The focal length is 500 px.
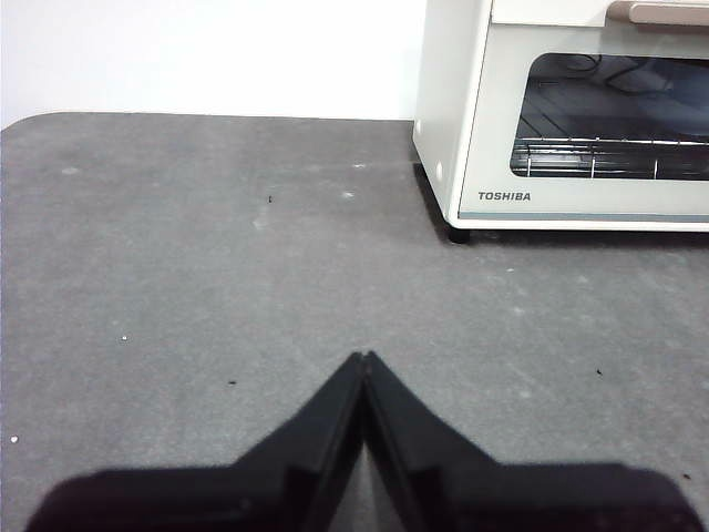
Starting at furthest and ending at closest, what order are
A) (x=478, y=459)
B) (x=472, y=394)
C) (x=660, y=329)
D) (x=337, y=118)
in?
(x=337, y=118) → (x=660, y=329) → (x=472, y=394) → (x=478, y=459)

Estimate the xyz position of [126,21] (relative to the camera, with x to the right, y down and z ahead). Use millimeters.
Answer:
(-291, -303, 624)

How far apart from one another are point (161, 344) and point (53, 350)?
0.06 meters

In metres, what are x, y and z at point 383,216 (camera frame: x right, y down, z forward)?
(0.020, -0.047, 0.466)

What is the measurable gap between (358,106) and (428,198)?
0.867ft

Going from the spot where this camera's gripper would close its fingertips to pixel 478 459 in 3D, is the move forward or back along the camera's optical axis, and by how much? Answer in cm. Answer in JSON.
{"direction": "back", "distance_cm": 4.4}

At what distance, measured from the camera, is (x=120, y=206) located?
1.489 feet

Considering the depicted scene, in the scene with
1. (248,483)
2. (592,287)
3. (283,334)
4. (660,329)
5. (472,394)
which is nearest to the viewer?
(248,483)

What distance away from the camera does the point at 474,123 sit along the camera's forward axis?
1.169 ft

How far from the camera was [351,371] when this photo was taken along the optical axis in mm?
116

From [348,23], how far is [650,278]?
0.47 meters

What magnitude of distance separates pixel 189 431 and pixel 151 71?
558 millimetres

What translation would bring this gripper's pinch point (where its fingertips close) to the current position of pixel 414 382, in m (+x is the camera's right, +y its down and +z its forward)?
(0.029, 0.037, 0.167)

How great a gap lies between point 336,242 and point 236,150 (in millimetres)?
237

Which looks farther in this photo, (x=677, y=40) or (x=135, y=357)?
(x=677, y=40)

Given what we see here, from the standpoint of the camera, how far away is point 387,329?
1.081 ft

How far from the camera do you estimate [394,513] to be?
0.283ft

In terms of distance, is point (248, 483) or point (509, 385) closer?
point (248, 483)

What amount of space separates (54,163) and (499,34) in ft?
1.50

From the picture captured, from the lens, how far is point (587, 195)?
15.49 inches

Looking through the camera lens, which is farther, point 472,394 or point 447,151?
point 447,151

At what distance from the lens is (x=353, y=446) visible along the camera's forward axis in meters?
0.11

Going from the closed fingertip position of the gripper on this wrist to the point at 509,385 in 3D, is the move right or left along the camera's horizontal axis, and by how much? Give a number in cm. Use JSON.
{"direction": "right", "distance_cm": 8.4}

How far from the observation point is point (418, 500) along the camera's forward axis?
6.6 cm

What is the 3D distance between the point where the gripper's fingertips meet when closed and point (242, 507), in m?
0.07

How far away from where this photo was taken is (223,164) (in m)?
0.55

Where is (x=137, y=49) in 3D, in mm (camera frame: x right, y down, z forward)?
(-285, -276, 642)
